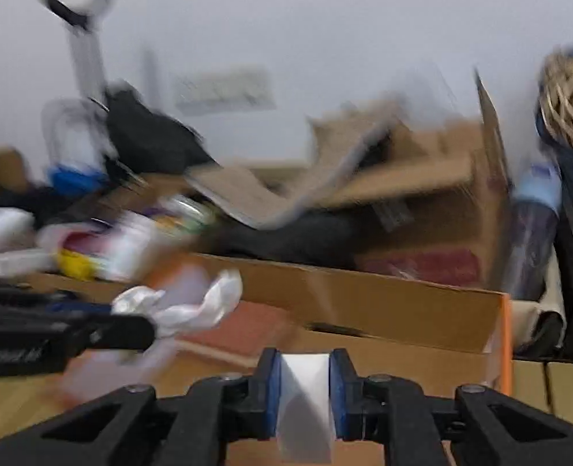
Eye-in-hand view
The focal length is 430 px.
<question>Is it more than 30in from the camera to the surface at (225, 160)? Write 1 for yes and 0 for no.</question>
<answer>1</answer>
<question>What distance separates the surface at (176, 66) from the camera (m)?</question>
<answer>Somewhere near 0.984m.</answer>
